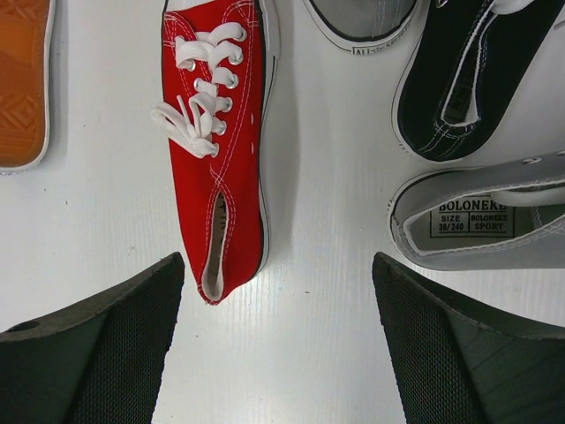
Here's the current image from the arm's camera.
**From the wrist camera's view, which side of the grey sneaker at [493, 216] faces toward the gripper: left or right?**
left

**To reach the black sneaker at [478, 48] starting at the red shoe, which would be the wrong way to move in the image, left or right?**
left

**From the camera's view, is it untrue that the red shoe is not to the right of the black sneaker at [478, 48]?**
no

